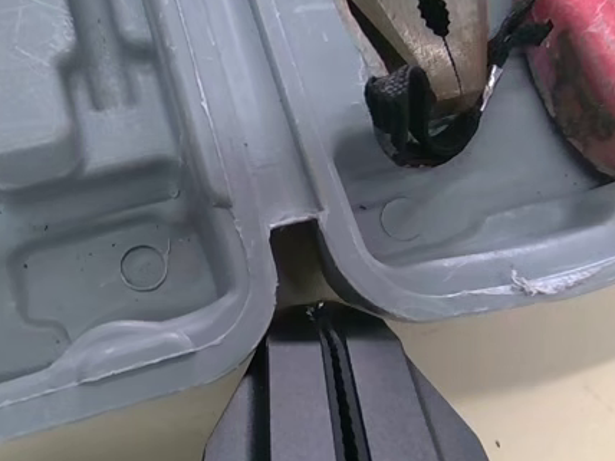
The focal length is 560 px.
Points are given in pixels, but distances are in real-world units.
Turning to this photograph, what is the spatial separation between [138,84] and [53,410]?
5.3cm

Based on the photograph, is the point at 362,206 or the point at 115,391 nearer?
the point at 115,391

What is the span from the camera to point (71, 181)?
88 millimetres

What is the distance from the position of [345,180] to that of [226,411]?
48 mm

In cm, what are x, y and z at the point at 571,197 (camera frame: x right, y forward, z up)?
(4.7, 10.5, 0.6)

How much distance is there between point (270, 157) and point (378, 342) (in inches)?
1.28

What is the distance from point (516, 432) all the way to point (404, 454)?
47 mm

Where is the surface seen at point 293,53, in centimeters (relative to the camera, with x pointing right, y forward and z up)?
(-0.2, 9.7, 3.0)

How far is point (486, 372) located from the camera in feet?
0.332

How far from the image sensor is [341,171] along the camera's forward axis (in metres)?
0.098

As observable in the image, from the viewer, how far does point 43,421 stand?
0.069 m

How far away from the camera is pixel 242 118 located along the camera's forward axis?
8.9 cm

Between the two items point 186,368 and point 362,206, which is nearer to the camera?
point 186,368

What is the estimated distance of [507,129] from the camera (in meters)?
0.110

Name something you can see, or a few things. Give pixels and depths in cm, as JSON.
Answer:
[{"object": "tool case", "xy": [59, 257], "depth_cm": 8.9}]

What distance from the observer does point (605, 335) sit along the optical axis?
10.7 cm

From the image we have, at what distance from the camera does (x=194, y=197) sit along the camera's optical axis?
8.9 cm
